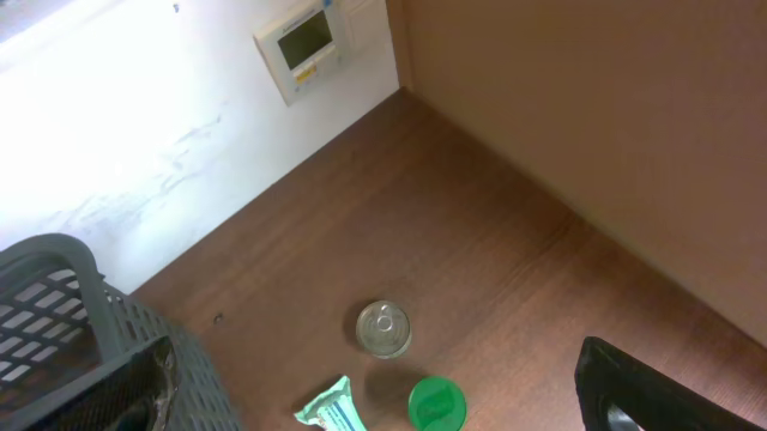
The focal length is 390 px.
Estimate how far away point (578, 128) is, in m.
0.500
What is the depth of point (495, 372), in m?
0.516
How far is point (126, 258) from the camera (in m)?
0.599
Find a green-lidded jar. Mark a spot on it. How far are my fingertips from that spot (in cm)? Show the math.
Where the fingertips would meet: pixel (379, 356), depth ≈ 9.5 cm
Green-lidded jar: pixel (438, 408), depth ≈ 43.2 cm
Forward = object depth - fingertip depth = 43.2 - 9.5 = 33.7 cm
Right of the fingertips ≈ 6.5 cm
Down from the fingertips ≈ 18.3 cm
Straight-line distance = √(forward² + right² + down²) = √(33.7² + 6.5² + 18.3²) = 38.9 cm
